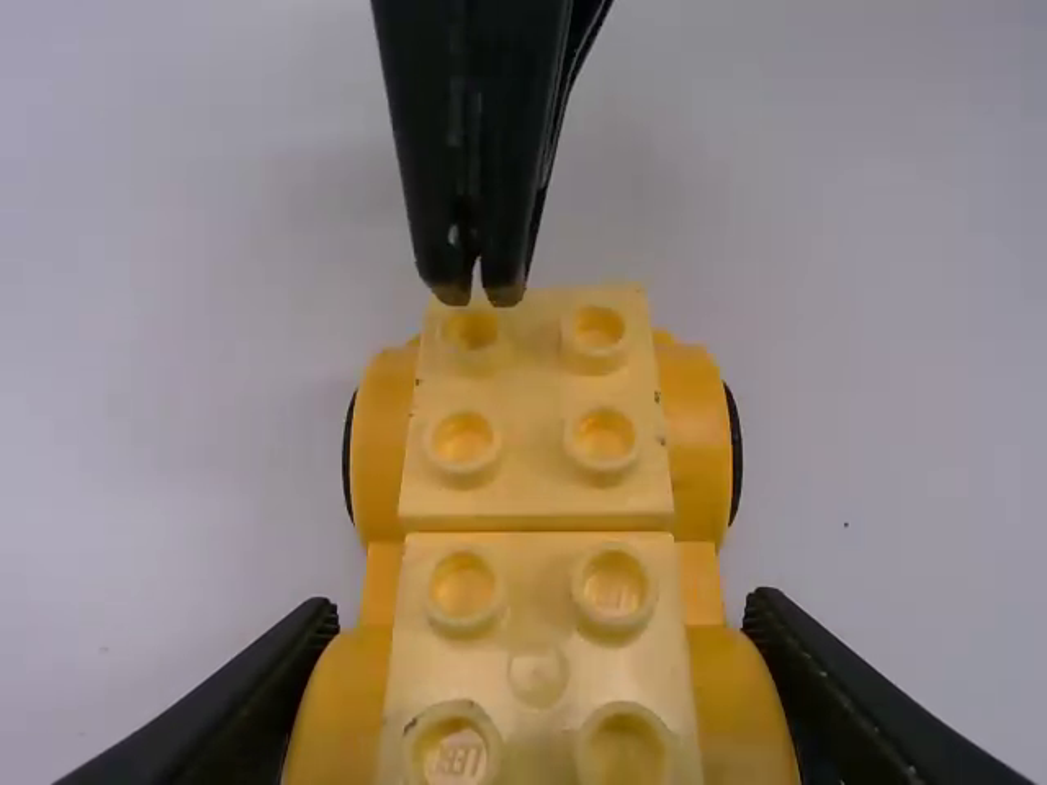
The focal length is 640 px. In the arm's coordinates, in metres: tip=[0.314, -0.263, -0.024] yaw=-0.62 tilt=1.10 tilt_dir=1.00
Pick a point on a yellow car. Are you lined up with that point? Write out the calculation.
Yellow car: at (539, 411)
Where the gripper would land, going straight down: (540, 630)
Gap right in the image ≈ 0.002 m
Gap up in the image ≈ 0.018 m
Image right, in the arm's axes = (cos(yaw), sin(yaw)) = (cos(-0.62), sin(-0.62)) = (0.814, -0.581)
Image up, in the arm's axes = (-sin(yaw), cos(yaw)) = (0.581, 0.814)
Move = gap right · image right + gap up · image up = 0.002 · (0.814, -0.581) + 0.018 · (0.581, 0.814) = (0.012, 0.013) m
New position = tip + move = (0.314, -0.263) + (0.012, 0.013) = (0.326, -0.250) m
Distance to move = √(0.012² + 0.013²) = 0.018 m
Lined up (within 0.02 m)? 0.018 < 0.02, so yes
